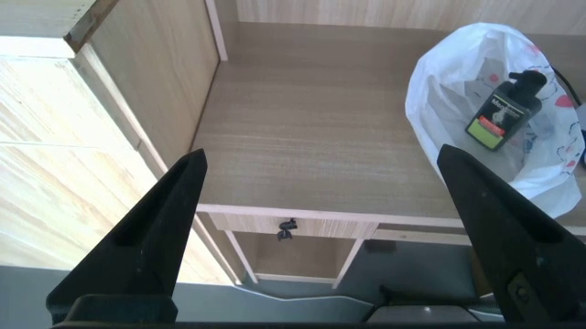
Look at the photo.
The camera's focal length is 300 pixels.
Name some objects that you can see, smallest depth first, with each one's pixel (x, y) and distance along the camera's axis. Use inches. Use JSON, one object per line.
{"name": "black pump bottle", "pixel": [510, 105], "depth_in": 17.1}
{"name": "white plastic bag", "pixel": [450, 83], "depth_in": 22.5}
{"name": "black cable", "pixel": [387, 295], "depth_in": 41.2}

